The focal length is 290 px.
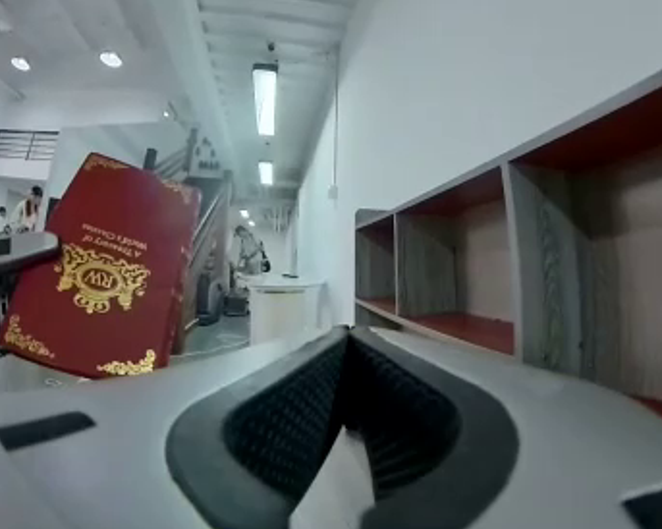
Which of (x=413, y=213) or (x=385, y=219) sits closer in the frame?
(x=413, y=213)

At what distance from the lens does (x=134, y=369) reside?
0.285m

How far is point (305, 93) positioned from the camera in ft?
9.107

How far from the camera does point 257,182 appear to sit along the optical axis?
4.567 meters

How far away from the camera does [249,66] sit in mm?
2316

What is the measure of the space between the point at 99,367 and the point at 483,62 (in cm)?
78.8

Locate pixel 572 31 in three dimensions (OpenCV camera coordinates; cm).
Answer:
(35.1, -31.4, 25.0)

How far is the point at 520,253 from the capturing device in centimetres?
26.4

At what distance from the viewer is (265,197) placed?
459.7 cm

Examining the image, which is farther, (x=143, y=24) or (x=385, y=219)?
(x=143, y=24)

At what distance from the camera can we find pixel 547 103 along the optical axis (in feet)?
1.095

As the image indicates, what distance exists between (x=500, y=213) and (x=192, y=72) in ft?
9.049

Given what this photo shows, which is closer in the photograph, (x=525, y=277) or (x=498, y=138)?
(x=525, y=277)

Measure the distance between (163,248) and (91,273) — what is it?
0.299 ft

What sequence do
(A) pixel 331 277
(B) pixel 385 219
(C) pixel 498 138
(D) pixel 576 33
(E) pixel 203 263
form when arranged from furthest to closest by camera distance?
(E) pixel 203 263, (A) pixel 331 277, (B) pixel 385 219, (C) pixel 498 138, (D) pixel 576 33

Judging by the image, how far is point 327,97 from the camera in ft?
8.273

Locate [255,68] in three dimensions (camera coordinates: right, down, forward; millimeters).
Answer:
(-605, -1457, 1857)

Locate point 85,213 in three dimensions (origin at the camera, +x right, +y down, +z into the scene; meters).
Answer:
(-0.307, -0.047, 0.305)

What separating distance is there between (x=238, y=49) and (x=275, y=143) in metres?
2.147

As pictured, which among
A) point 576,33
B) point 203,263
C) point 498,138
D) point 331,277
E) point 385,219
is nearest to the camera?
point 576,33

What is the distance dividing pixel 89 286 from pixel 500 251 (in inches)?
23.08

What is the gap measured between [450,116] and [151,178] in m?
0.645

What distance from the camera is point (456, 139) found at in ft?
1.941
